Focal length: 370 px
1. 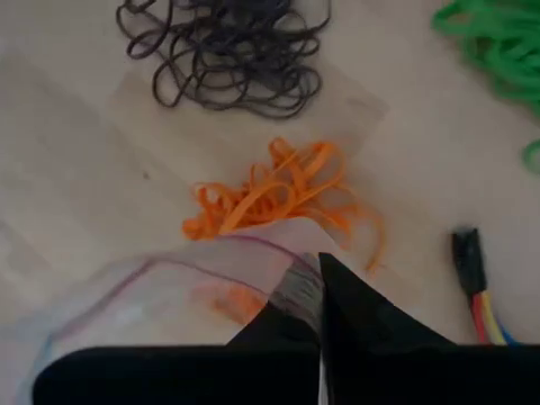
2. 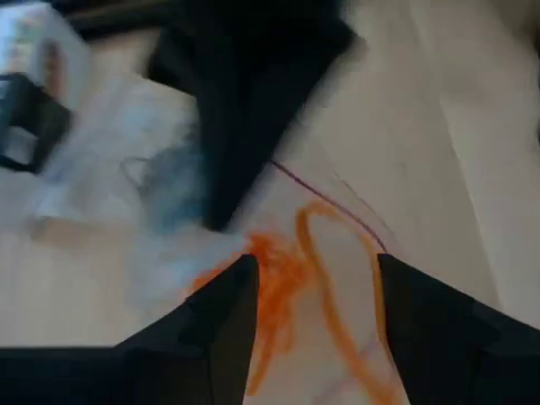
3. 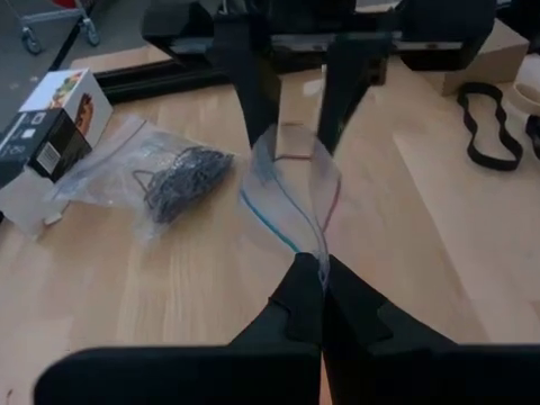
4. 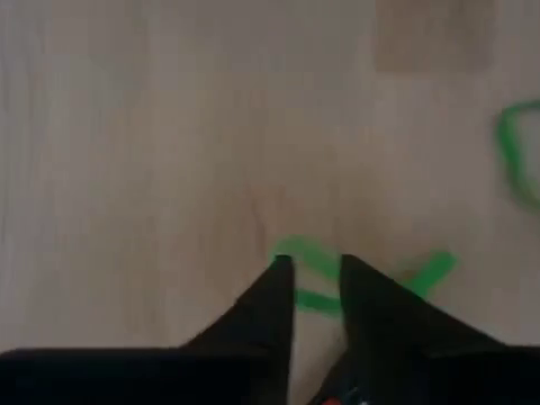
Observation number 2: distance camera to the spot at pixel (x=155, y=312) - 32 cm
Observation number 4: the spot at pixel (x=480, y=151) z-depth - 13 cm
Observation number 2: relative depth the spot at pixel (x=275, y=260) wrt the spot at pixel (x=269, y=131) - 18 cm
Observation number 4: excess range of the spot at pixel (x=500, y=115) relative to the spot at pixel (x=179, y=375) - 10 cm
